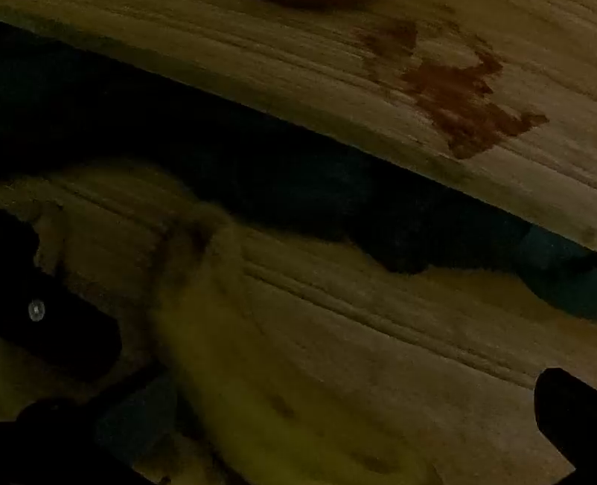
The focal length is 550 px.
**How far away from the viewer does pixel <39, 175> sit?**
approximately 22.5 centimetres

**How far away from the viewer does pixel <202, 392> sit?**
approximately 15.8 centimetres

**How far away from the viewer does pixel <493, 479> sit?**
approximately 17.6 centimetres

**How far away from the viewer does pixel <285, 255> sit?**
approximately 21.5 centimetres

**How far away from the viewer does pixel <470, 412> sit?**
approximately 18.8 centimetres

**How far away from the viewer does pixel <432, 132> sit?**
approximately 16.3 centimetres

